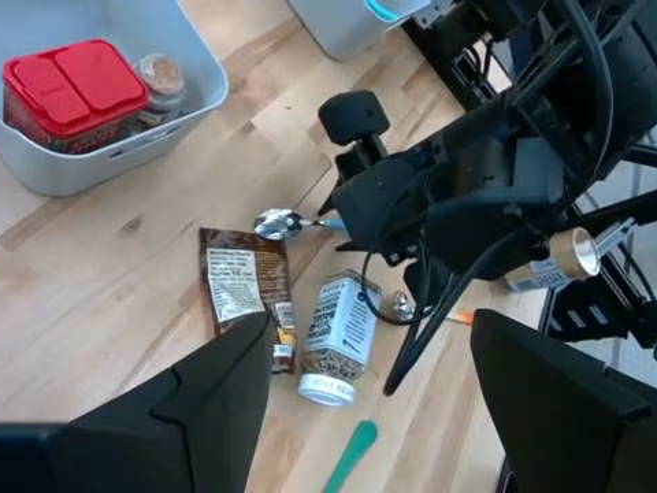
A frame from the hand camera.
### If you faced the camera, which of your ears, right or left, would be nearer to the red-lidded container @ (77, 93)?
right

### If the picture loses rows of pixels from its bottom, does the brown packet @ (244, 260) outlast the jar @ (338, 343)?
yes

